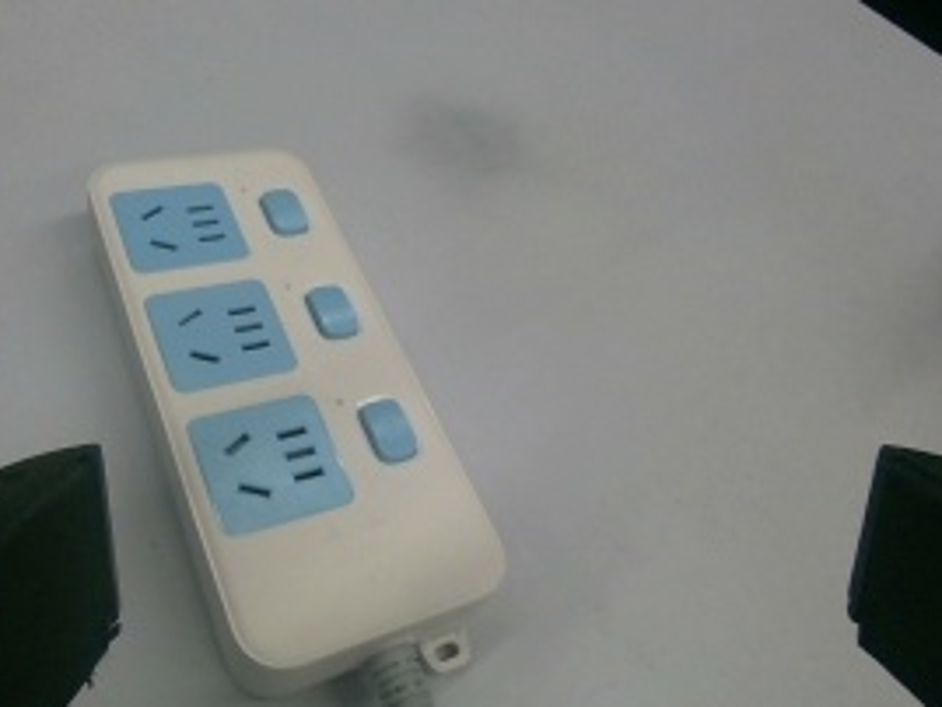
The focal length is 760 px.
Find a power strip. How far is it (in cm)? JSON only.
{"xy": [348, 554], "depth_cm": 18.4}
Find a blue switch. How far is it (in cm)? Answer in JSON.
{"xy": [383, 421], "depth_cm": 20.7}
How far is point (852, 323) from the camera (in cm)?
32.7
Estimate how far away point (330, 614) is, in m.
0.175
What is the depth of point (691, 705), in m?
0.215
